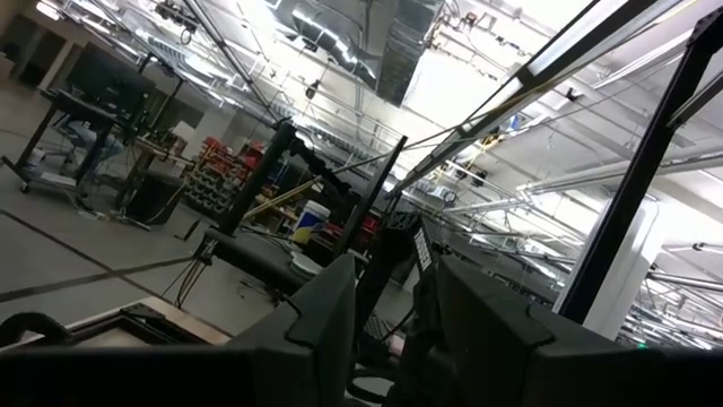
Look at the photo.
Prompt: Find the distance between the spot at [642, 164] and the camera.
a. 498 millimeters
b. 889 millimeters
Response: a

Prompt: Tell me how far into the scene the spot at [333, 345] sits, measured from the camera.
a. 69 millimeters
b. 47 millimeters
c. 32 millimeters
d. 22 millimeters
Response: a

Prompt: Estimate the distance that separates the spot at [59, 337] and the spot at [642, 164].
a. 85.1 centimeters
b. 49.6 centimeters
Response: a

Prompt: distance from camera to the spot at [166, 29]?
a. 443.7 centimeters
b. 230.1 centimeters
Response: a

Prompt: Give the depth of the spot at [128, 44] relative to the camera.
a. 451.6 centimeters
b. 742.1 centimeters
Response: a

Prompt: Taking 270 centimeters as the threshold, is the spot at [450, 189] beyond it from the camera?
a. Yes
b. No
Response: a

